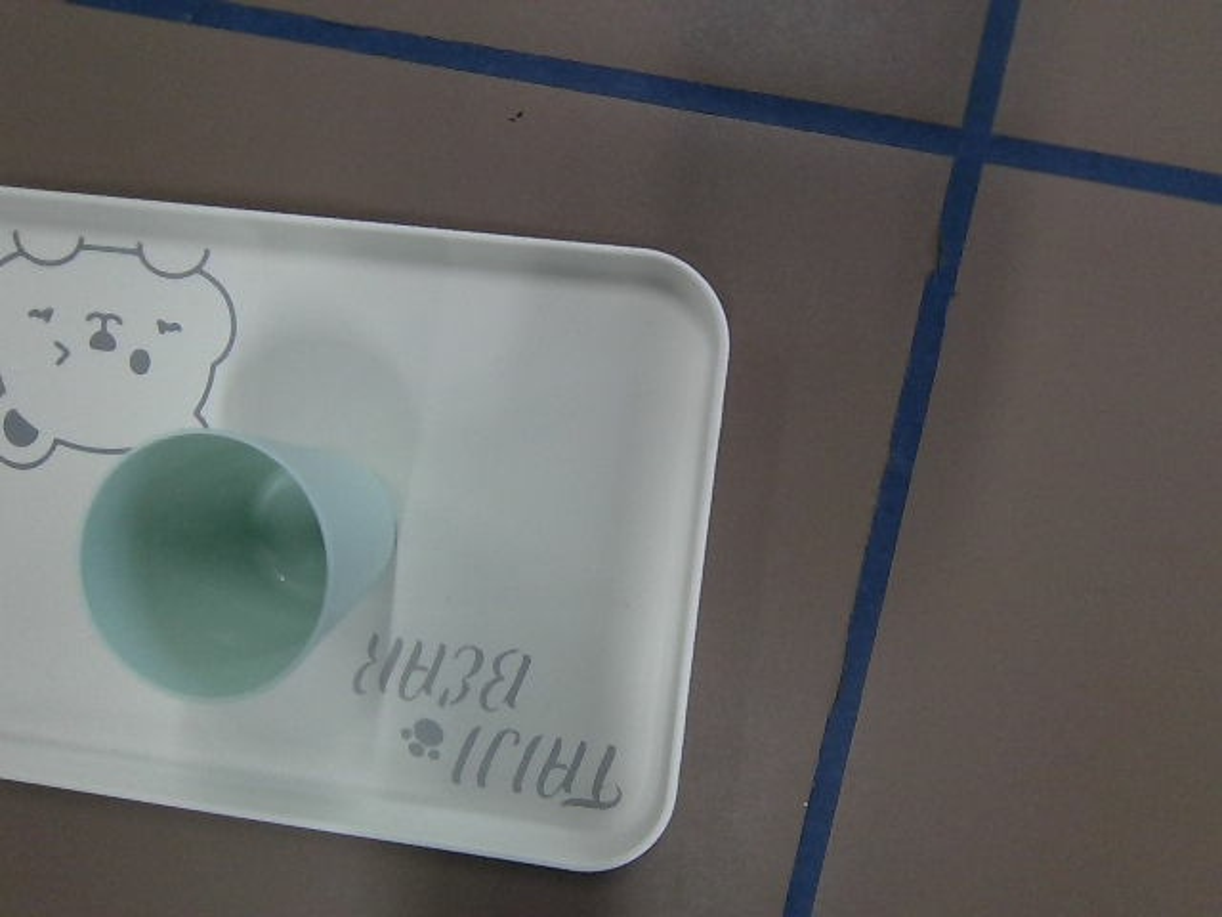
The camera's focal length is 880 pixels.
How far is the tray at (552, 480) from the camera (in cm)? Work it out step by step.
Real size ≈ 22.3 cm
Opposite edges: (310, 827), (369, 224)
Size in the image = √((369 − 310)² + (827 − 224)²) = 606 px
Distance = focal length × real size / size in the image = 880 × 22.3 / 606 = 32.4 cm
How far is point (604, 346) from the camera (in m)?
0.315
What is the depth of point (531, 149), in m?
0.316
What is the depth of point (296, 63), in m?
0.322
